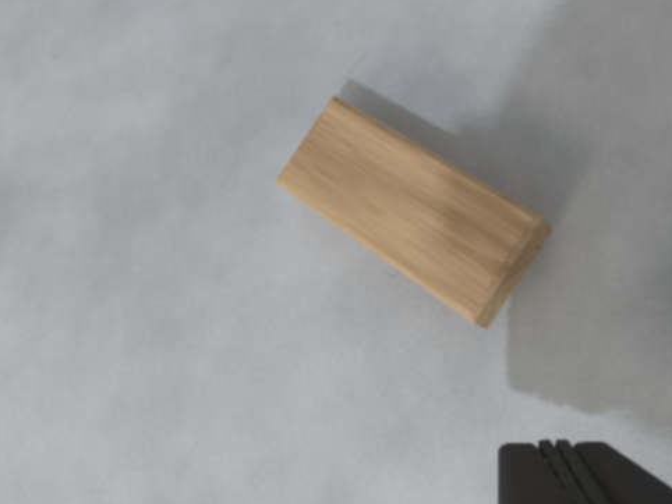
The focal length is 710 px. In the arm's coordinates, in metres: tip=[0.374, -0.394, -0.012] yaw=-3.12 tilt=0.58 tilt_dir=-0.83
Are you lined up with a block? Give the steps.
Block: pixel (416, 210)
Going straight down, the gripper lands at: (574, 471)
Error right in the image ≈ -0.026 m
Error up in the image ≈ 0.054 m
Image right, in the arm's axes = (cos(yaw), sin(yaw)) = (cos(-3.12), sin(-3.12)) = (-1.000, -0.022)
Image up, in the arm's axes = (-sin(yaw), cos(yaw)) = (0.022, -1.000)
Move = error right × image right + error up × image up = -0.026 × (-1.000, -0.022) + 0.054 × (0.022, -1.000) = (0.027, -0.053) m
Target = tip + move = (0.374, -0.394) + (0.027, -0.053) = (0.401, -0.447) m
Length of the move = √(0.027² + (-0.053)²) = 0.059 m
Lined up (within 0.02 m)? 0.059 ≥ 0.02, so no
